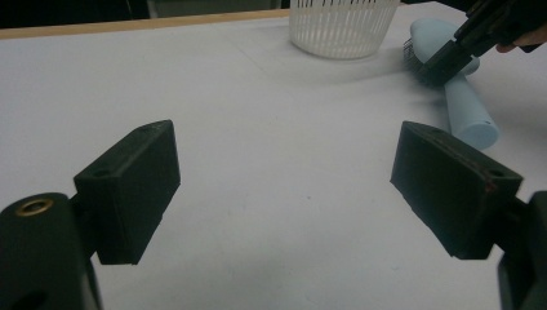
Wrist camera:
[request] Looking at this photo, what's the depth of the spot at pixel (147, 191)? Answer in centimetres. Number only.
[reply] 8.4
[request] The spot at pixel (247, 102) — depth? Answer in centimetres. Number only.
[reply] 25.6
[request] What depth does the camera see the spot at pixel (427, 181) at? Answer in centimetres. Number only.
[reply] 8.4
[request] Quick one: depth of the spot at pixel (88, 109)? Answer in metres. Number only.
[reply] 0.225
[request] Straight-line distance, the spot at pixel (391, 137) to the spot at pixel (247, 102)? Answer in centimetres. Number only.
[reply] 13.0
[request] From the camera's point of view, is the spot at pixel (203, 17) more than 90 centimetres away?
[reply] nope
